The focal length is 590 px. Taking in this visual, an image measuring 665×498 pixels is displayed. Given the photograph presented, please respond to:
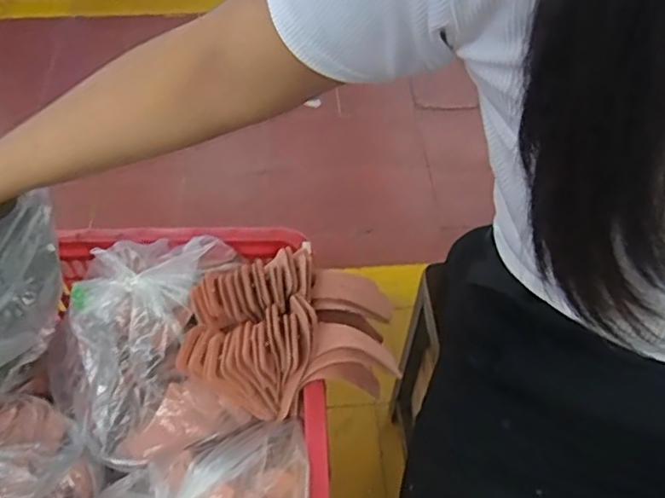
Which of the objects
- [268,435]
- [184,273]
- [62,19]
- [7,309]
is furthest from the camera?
[62,19]

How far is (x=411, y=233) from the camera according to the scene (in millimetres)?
1383

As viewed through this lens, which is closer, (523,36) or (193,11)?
(523,36)

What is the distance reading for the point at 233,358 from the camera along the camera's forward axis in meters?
0.514

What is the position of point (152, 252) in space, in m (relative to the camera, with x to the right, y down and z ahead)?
(-0.185, 0.004, 0.606)

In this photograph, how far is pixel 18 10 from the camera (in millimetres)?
1771

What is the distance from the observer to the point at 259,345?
1.686ft

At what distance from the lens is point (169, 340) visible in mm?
538

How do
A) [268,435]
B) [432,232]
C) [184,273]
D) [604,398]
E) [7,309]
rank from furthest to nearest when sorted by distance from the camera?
[432,232] > [184,273] > [268,435] > [7,309] > [604,398]

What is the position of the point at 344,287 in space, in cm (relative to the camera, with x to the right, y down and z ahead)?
(2.4, 8.0, 122.2)

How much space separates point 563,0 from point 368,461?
97.4 cm

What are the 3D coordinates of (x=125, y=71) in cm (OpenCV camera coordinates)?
(-14.1, -12.1, 40.4)

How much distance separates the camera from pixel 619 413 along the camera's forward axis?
15.11 inches

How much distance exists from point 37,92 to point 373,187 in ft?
3.195

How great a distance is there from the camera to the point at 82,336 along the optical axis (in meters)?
0.542

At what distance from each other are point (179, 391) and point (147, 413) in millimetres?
34

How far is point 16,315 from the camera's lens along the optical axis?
0.481m

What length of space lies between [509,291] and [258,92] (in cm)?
21.9

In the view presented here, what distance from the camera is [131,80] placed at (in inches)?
15.81

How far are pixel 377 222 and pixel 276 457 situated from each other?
0.918 meters

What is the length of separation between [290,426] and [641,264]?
391 mm

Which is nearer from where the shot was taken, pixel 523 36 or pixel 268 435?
pixel 523 36
